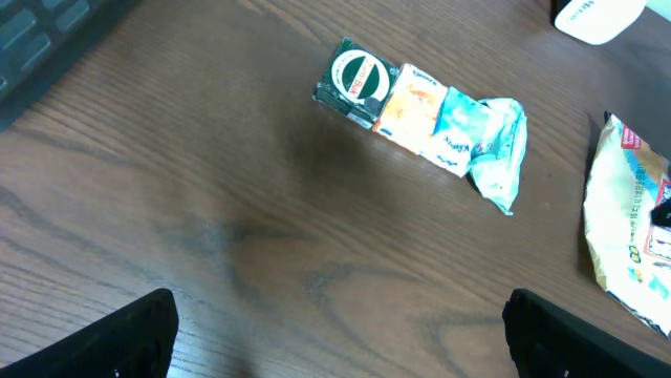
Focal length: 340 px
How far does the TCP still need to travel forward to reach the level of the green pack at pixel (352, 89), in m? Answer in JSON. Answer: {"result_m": 0.241}
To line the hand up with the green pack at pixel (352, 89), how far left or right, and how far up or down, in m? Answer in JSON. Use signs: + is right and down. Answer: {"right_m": 0.013, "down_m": -0.018}
